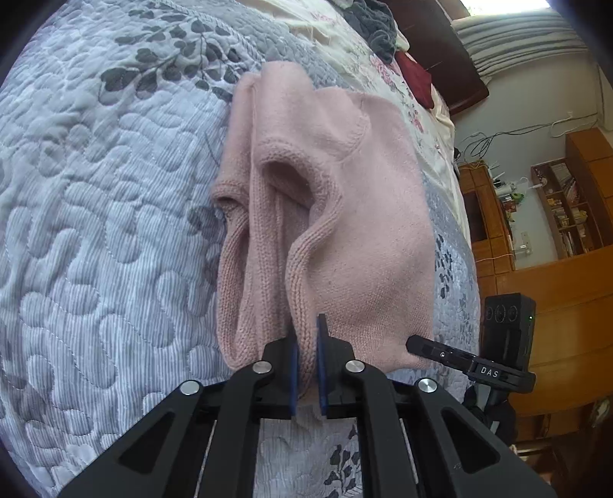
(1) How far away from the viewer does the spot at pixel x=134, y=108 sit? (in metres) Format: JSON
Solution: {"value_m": 0.104}
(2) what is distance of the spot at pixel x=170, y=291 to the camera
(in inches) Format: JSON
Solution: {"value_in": 4.3}
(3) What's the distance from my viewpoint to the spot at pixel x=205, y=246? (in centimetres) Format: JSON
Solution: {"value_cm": 13.1}
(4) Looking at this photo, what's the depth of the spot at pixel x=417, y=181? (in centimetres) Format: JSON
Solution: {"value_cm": 21.4}
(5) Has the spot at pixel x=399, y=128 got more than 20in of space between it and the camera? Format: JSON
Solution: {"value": false}
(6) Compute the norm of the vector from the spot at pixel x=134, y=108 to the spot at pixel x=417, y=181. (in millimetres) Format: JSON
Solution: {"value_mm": 259}
